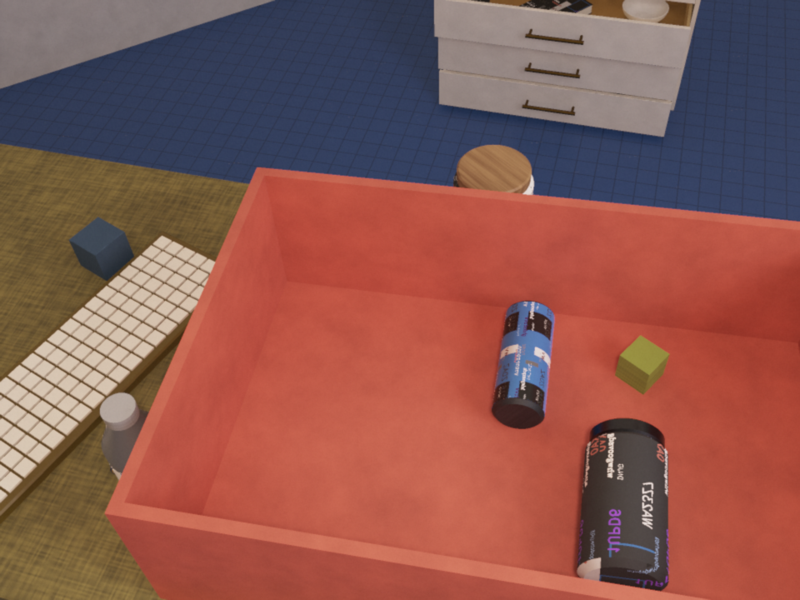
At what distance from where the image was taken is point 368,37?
3.02 meters

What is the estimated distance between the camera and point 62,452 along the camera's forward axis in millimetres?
889

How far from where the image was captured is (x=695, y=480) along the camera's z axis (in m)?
0.85

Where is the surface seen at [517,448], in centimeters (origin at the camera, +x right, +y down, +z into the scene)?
(11.8, 15.0, 88.1)

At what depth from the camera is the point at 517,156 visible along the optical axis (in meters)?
0.95

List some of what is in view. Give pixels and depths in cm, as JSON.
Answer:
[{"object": "keyboard", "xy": [94, 361], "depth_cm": 95.6}, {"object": "block", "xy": [642, 364], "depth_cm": 89.7}]

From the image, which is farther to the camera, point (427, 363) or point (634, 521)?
point (427, 363)

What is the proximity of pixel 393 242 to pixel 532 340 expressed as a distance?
18.4 cm

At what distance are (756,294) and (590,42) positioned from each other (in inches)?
64.50

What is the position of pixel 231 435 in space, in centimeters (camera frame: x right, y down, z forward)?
(-17.4, 14.0, 90.5)

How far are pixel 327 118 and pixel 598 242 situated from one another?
1969 millimetres

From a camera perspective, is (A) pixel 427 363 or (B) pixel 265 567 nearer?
(B) pixel 265 567

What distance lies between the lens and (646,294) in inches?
36.93

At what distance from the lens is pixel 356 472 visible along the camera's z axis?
871 mm

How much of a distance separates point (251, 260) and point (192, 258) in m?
0.17

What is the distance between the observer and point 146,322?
38.94 inches

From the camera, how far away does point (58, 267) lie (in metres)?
1.07

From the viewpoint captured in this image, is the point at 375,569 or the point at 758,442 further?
the point at 758,442
